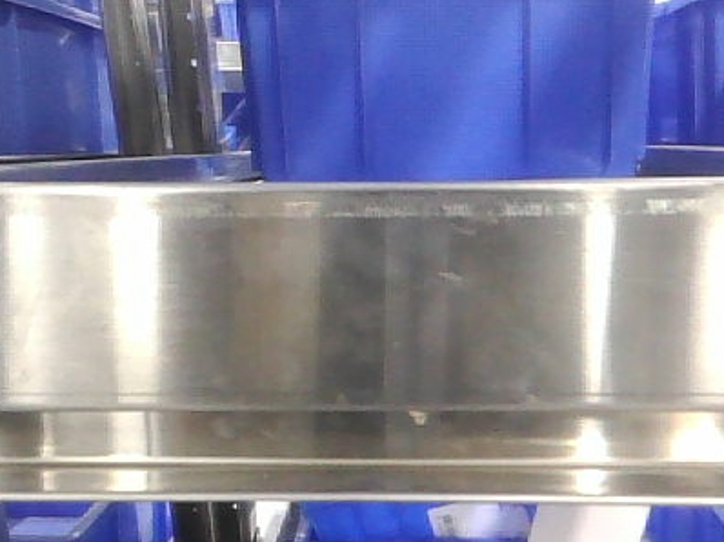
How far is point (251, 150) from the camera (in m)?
0.77
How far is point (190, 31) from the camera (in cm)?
101.0
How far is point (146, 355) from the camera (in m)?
0.28
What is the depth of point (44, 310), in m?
0.28
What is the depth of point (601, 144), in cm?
74.5
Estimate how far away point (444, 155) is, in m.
0.75
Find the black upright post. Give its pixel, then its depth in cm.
(159, 26), 98.9 cm
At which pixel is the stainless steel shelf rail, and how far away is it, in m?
(555, 339), 0.272 m
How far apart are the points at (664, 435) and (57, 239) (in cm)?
20.9
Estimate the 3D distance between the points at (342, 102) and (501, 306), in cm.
53.4
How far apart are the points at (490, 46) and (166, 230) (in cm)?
53.9
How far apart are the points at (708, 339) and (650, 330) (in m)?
0.02
